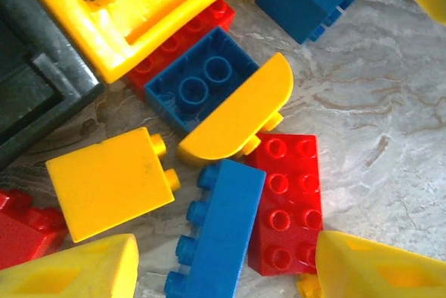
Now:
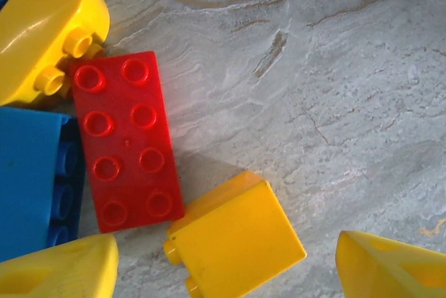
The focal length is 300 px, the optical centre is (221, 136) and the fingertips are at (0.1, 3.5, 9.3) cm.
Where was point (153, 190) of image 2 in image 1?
[311, 245]
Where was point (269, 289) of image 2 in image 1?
out of view
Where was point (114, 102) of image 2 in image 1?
[290, 169]
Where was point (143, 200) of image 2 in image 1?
[302, 251]
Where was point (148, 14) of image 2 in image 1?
[295, 105]
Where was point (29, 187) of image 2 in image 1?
[235, 227]
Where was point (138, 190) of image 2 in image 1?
[300, 242]
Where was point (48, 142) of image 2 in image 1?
[254, 192]
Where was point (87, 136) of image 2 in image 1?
[269, 191]
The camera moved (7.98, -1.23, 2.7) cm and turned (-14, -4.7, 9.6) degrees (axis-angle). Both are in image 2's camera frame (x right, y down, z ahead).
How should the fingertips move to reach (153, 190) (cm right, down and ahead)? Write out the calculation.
Same point in image 1: (311, 245)
Lens distortion: small
With the camera's turn undone = (311, 245) rotated by (14, 4.7, -9.6) degrees = (344, 152)
Parallax in x = 344 - 153 = 191 px
Pixels from centre = 344 - 221 = 123 px
Depth = (focal length × move right - pixels from centre × move ahead) / parallax = (300 × 7.98 - 123 × 2.7) / 191 = (2394 - 332.1) / 191 = 2061.9 / 191 = 10.8 cm
Right of the camera = (x - centre x) × depth / focal length = (153 - 221) × 10.8 / 300 = -2.4 cm
Down from the camera = (y - centre y) × depth / focal length = (190 - 136) × 10.8 / 300 = 1.9 cm
From the fingertips = (right, down, depth) - fingertips = (-2.4, 1.9, 10.8) - (0.1, 3.5, 9.3) = (-2.5, -1.6, 1.5) cm
Between the fingers? no
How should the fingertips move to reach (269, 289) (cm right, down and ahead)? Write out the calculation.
Same point in image 1: out of view, so can't triangulate
Depth ≈ 13.6 cm
Right of the camera = (x - centre x) × depth / focal length = (269 - 221) × 13.6 / 300 = 2.2 cm
Down from the camera = (y - centre y) × depth / focal length = (289 - 136) × 13.6 / 300 = 6.9 cm
From the fingertips = (right, down, depth) - fingertips = (2.2, 6.9, 13.6) - (0.1, 3.5, 9.3) = (2.1, 3.4, 4.3) cm
Between the fingers? no
